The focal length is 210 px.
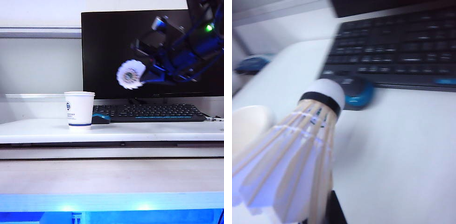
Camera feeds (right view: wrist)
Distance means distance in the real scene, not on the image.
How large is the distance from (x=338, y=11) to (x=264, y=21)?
30.8 cm

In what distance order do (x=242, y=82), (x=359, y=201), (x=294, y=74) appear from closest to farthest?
(x=359, y=201), (x=294, y=74), (x=242, y=82)

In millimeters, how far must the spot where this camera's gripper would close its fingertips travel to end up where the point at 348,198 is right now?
137

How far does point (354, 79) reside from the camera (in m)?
0.309

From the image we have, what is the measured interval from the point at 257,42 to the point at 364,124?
0.543 m

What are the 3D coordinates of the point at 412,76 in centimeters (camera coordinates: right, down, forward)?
(9.6, -4.9, 29.4)

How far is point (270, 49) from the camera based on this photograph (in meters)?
0.675

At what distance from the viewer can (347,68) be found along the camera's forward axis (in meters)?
0.361

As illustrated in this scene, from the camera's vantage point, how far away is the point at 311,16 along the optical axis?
51.7cm

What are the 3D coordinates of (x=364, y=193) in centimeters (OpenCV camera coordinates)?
(2.1, 8.4, 21.9)

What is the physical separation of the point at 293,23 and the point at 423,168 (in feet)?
1.613

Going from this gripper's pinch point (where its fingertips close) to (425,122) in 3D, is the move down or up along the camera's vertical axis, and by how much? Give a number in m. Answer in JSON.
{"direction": "up", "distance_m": 0.024}

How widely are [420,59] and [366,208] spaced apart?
20.9 cm

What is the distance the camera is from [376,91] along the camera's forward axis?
0.330 metres

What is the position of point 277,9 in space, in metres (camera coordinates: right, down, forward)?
(-0.170, -0.262, 0.546)

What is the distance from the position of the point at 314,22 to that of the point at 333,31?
53mm

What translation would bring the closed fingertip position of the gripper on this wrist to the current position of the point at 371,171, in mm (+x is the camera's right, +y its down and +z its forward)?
(37, 29, 138)

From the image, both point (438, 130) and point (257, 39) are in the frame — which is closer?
point (438, 130)

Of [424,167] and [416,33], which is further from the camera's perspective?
[416,33]

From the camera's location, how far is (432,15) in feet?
1.060

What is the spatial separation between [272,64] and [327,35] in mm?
155

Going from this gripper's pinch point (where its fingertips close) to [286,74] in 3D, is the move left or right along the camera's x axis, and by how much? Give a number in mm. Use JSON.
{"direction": "left", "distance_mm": 119}

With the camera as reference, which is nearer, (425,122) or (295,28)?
(425,122)

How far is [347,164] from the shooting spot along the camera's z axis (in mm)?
252

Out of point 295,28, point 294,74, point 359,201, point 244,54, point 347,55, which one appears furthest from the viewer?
point 244,54

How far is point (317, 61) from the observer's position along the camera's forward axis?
0.467 metres

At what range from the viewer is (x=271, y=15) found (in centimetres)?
56.7
